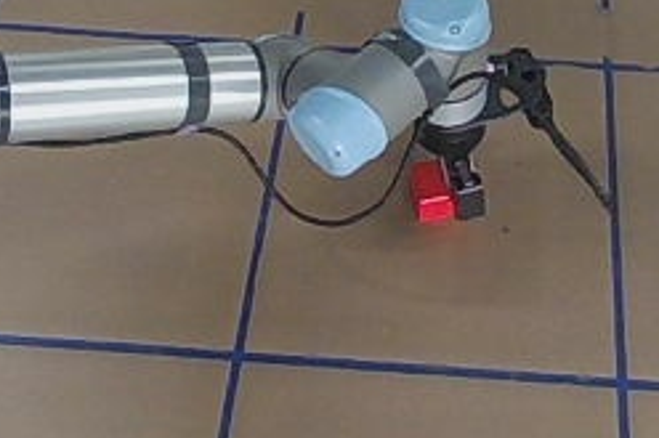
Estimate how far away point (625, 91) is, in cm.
121.8
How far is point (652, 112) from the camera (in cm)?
119.7
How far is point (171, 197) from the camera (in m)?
1.129
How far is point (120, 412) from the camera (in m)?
0.989
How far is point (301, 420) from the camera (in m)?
0.984
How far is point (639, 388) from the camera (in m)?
1.003
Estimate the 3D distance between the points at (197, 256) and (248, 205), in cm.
8.0
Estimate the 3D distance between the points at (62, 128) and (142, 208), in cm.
35.3
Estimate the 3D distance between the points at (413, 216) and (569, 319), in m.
0.207
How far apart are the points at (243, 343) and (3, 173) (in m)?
0.364
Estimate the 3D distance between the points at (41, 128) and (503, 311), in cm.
52.1
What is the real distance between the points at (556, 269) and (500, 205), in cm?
9.7
